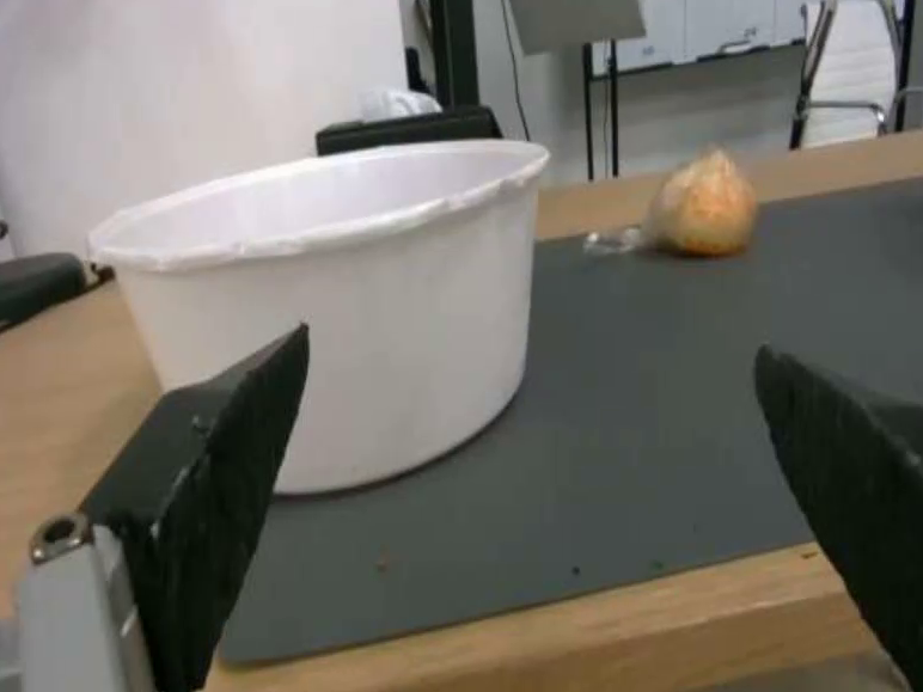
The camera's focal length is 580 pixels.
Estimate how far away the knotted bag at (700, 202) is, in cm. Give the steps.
Real size ≈ 7.7 cm
Opposite edges: (657, 191), (756, 216)
Apparent size = sqrt((756 - 657)^2 + (216 - 191)^2) = 102 px
Distance = focal length * real size / apparent size = 580 * 7.7 / 102 = 43.8 cm
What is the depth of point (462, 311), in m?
0.245
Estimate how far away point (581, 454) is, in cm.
25.9
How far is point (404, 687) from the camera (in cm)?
18.0
